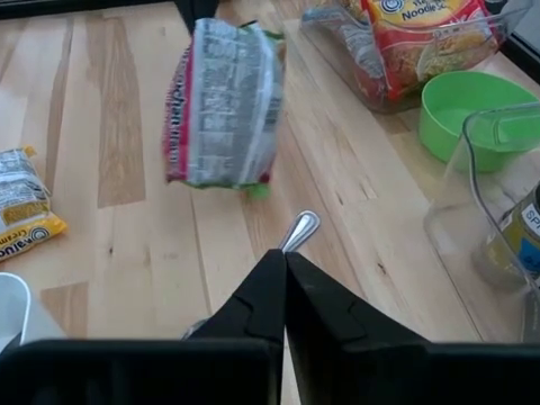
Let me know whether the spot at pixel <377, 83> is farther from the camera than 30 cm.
Yes
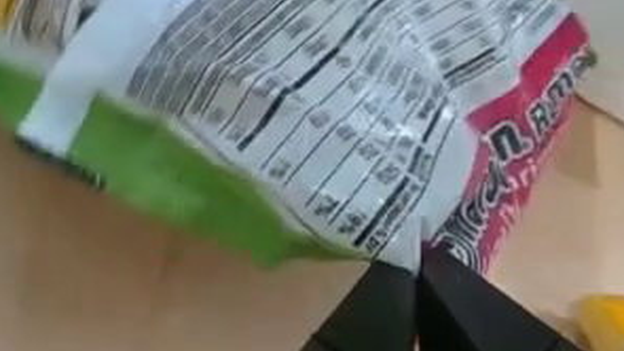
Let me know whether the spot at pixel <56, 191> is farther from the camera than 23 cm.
No
